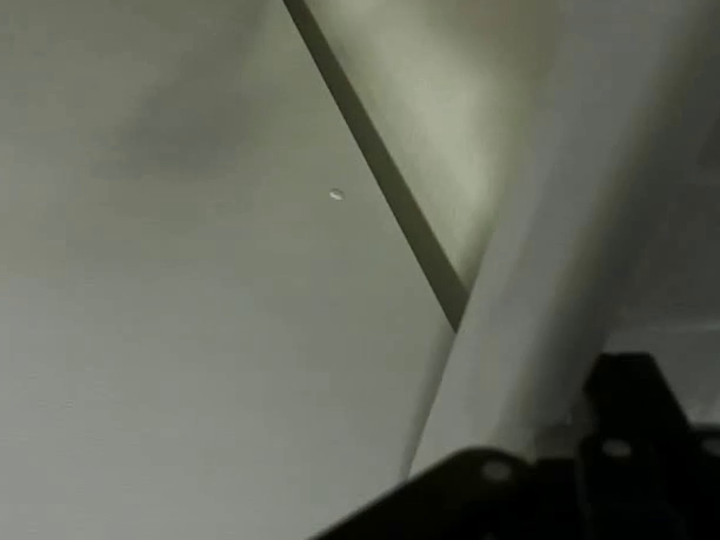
Does the spot at (319, 91) or the spot at (345, 407) sit farther from the camera? Reply in plain English.

From the camera's viewpoint, the farther of the spot at (319, 91) and the spot at (345, 407) is the spot at (319, 91).

Can you tell how far the spot at (71, 330) is from the camera? [mm] Reply in plain English.

From the viewpoint of this photo, the spot at (71, 330) is 509 millimetres away.

How far is the spot at (494, 181) beyond the spot at (131, 354) as seen from the camera? [mm] Reply in plain English.

Behind the spot at (131, 354), at a greater camera distance, sits the spot at (494, 181), by 227 millimetres.

how far between the spot at (494, 181) and the spot at (131, 354)
[mm] Reply in plain English.

A string stretched from the spot at (494, 181) to the spot at (131, 354) would measure 357 millimetres.

What distance separates the spot at (319, 91) from the spot at (25, 465)? [mm] Reply in plain English.

In the real scene, the spot at (319, 91) and the spot at (25, 465) are separated by 595 millimetres, point to point.

Estimate the camera's range to the spot at (338, 510). [mm] Reply in plain English.

From the viewpoint of this photo, the spot at (338, 510) is 469 millimetres away.

I want to know how far the spot at (25, 465) is from the camera. [mm] Reply in plain English.

From the lens, the spot at (25, 465) is about 425 millimetres away.

What is the true 3D distance from the spot at (345, 407) to the spot at (338, 510)? [mm] Reply in plain English.

The vector from the spot at (345, 407) to the spot at (338, 510) has a length of 83 millimetres.

